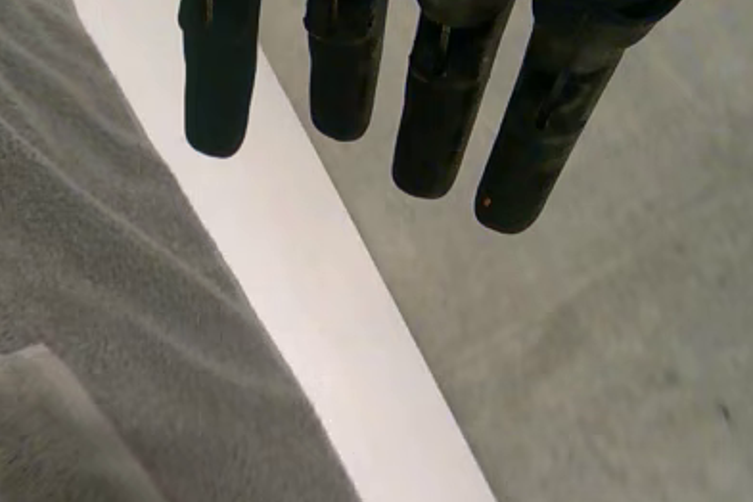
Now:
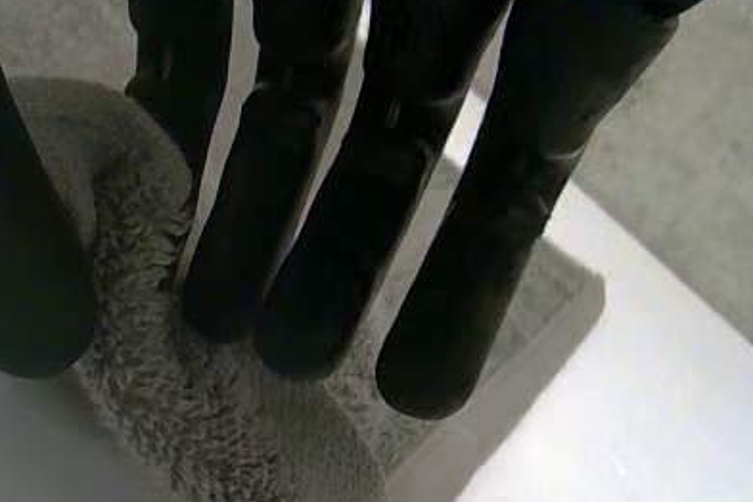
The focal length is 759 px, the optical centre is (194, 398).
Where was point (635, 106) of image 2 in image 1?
out of view
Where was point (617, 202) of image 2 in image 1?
out of view
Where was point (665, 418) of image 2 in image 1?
out of view
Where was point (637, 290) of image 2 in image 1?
out of view
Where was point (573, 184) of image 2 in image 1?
out of view
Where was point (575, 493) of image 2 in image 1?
out of view
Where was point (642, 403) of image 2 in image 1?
out of view
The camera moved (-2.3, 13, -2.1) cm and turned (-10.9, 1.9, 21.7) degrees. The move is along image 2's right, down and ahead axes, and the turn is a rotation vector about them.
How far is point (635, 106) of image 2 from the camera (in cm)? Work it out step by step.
Same point in image 1: out of view, so can't triangulate
Depth ~ 55.9 cm
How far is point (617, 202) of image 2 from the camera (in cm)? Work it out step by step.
Same point in image 1: out of view, so can't triangulate
Depth ~ 58.1 cm
